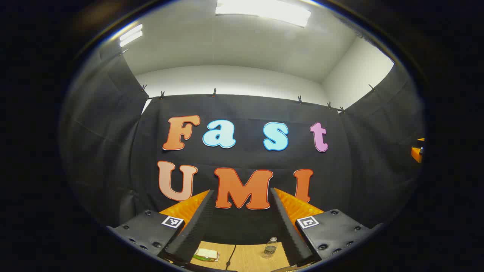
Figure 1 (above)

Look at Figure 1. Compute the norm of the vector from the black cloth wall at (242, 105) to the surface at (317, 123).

roughly 47.1 centimetres

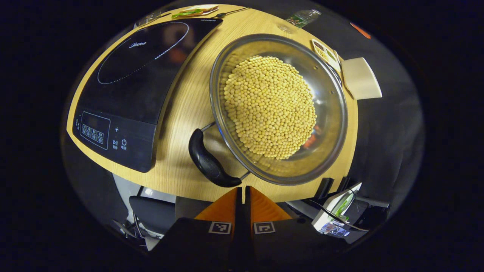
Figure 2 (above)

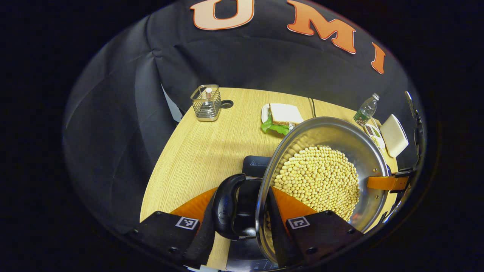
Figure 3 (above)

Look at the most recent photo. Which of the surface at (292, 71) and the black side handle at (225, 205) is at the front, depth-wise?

the black side handle at (225, 205)

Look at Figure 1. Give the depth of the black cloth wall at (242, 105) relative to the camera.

roughly 64.3 centimetres

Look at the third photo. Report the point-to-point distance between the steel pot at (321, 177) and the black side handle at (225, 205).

roughly 17.2 centimetres

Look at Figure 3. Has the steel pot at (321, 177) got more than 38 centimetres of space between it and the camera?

no

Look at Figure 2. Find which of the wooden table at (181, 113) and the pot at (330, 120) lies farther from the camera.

the pot

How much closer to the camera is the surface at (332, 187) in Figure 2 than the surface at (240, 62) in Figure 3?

16.1 centimetres

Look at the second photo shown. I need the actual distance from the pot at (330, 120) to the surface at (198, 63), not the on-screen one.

roughly 25.8 centimetres

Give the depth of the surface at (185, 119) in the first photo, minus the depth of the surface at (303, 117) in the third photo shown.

19.0 centimetres

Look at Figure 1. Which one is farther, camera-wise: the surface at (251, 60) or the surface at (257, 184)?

the surface at (251, 60)

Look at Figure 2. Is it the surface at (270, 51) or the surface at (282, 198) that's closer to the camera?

the surface at (270, 51)

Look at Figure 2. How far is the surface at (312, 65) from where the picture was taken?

roughly 15.6 centimetres

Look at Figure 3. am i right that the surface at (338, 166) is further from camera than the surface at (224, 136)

no

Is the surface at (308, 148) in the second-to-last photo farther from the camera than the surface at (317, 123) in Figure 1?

no

